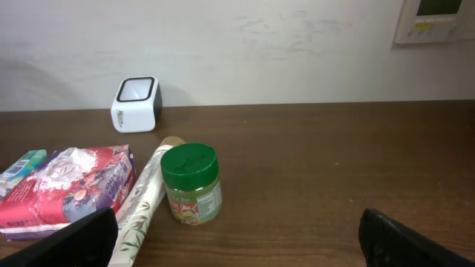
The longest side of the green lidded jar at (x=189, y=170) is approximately 9.9 centimetres.
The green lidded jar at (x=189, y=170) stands 8.6 centimetres high.
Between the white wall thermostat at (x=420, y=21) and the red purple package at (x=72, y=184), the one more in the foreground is the red purple package.
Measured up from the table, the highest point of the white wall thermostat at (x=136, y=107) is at 8.7 centimetres.
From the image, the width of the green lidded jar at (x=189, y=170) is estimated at 6.0 centimetres.
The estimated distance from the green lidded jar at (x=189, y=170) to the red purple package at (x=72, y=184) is 15.4 centimetres.
